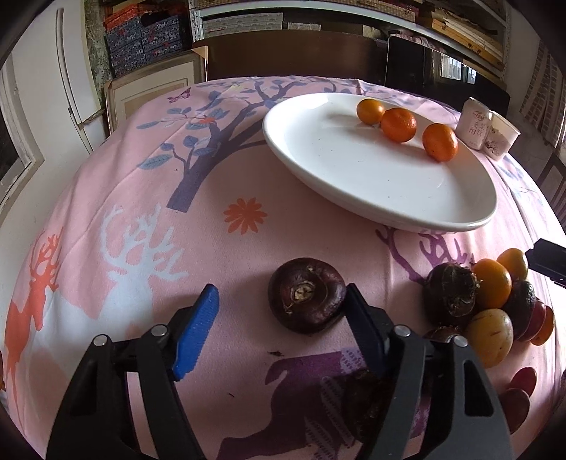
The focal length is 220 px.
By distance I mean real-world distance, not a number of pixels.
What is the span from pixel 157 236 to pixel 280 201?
0.329 ft

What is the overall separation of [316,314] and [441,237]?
12.9 cm

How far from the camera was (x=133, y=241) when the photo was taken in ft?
0.474

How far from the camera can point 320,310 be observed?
99 millimetres

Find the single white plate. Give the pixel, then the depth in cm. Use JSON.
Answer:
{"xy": [354, 184], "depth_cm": 17.1}

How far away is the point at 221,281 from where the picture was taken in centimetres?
12.9

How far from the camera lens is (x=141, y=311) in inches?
4.46

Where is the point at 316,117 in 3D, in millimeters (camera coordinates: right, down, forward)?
(46, -144, 241)

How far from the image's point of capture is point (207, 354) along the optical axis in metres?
0.102

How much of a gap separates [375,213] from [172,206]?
0.156 meters

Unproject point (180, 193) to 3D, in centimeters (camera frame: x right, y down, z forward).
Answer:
(-8.8, -3.5, 17.8)

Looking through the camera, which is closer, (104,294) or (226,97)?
(104,294)

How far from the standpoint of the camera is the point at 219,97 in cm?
33.0

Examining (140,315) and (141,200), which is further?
(141,200)

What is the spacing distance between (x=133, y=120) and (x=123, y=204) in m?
0.262

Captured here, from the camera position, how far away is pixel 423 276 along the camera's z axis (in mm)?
125

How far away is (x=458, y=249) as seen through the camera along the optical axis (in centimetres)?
13.6

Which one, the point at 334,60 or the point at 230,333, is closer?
the point at 230,333
